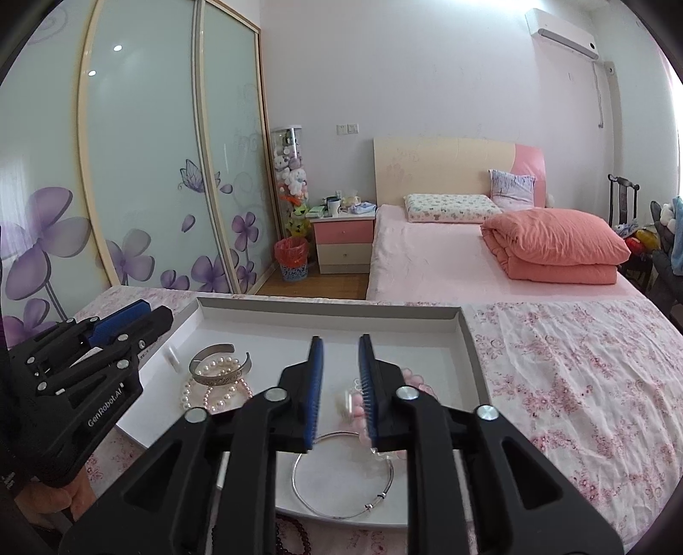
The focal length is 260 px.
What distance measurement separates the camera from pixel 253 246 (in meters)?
1.89

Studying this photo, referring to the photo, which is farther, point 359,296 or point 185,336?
point 359,296

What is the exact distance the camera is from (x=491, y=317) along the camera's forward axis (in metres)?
0.28

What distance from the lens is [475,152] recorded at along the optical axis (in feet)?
5.56

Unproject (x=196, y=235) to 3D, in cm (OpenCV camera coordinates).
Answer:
(-79.9, -22.9, 129.1)

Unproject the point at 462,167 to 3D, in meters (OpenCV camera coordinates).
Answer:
(0.943, -0.849, 1.770)

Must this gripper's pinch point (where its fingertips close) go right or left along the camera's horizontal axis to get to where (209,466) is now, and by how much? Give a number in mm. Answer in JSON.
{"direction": "left", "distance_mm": 36}

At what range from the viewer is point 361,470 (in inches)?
5.71

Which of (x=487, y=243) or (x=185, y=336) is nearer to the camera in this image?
(x=185, y=336)

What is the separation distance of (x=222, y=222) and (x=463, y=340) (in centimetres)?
158.0

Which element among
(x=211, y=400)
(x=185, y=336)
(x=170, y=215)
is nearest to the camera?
(x=211, y=400)

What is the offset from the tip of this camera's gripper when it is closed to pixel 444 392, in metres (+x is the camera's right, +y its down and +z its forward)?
(0.087, 0.062, 0.068)

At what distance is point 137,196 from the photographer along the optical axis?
2.820ft

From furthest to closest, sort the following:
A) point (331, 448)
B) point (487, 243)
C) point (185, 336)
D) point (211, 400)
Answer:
point (487, 243), point (185, 336), point (211, 400), point (331, 448)

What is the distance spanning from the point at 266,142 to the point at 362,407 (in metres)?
2.27

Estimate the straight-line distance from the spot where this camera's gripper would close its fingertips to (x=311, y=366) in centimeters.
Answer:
3.9

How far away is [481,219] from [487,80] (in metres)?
1.26

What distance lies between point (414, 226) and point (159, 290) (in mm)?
1426

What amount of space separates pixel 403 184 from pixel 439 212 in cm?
49.9

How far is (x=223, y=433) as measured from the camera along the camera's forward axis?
0.06 metres

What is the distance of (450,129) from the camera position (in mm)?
1712

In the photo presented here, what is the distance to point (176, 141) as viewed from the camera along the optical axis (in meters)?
1.04

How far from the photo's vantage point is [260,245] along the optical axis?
1.99 metres

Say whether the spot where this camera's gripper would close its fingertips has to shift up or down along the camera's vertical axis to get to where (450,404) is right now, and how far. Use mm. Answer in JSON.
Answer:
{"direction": "down", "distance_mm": 68}

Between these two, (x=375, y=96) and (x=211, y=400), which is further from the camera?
(x=375, y=96)

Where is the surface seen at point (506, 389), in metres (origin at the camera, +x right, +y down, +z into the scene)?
(0.148, 0.101, 0.187)

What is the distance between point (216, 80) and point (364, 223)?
1460 mm
